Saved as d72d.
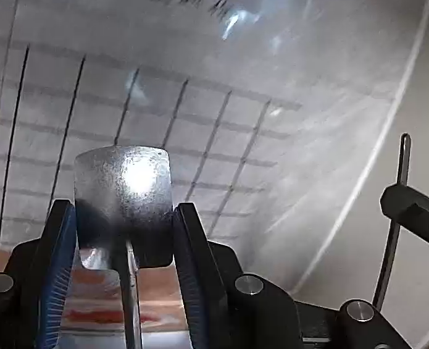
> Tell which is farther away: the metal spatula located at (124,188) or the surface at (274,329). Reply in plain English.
I think the metal spatula located at (124,188).
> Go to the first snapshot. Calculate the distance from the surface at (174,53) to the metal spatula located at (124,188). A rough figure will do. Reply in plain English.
It comes to 181mm.
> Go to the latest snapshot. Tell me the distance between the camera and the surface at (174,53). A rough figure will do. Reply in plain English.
About 274mm from the camera.
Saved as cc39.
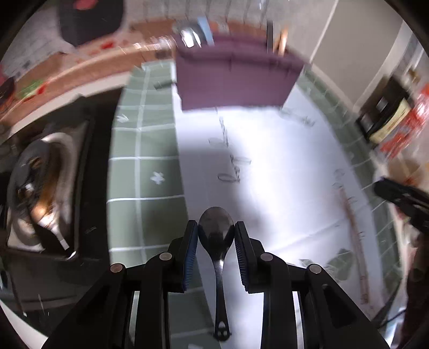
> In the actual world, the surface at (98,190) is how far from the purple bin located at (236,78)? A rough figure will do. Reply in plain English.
That's roughly 219mm.
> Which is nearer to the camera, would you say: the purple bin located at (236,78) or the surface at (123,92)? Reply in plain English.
the purple bin located at (236,78)
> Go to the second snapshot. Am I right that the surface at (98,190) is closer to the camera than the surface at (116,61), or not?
Yes.
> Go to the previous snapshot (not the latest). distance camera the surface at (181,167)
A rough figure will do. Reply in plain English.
Close to 333mm.
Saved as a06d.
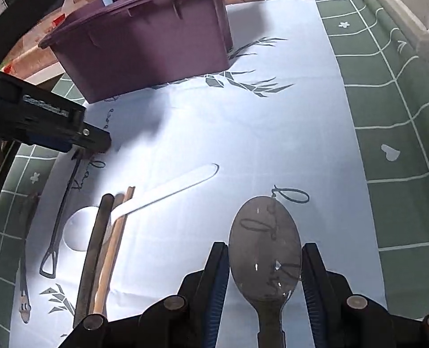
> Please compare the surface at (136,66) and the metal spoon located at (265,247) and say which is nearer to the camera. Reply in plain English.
The metal spoon located at (265,247), I think.
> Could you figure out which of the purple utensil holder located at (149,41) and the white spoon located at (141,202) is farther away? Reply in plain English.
The purple utensil holder is further.
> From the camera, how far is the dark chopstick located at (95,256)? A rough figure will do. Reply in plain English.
Approximately 185mm.
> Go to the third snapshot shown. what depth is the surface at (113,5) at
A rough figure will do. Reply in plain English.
Roughly 198mm.
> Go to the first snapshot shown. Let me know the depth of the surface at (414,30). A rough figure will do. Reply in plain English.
Depth: 370mm.
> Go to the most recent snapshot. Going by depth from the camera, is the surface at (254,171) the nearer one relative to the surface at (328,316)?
No.
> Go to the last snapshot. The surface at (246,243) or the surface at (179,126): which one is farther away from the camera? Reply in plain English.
My answer is the surface at (179,126).
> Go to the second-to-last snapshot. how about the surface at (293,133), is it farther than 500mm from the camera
No.
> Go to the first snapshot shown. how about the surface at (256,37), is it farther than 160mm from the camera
Yes.
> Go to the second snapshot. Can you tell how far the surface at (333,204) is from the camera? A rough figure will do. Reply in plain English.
It's roughly 190mm from the lens.
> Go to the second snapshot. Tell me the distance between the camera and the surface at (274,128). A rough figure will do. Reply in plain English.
Approximately 232mm.
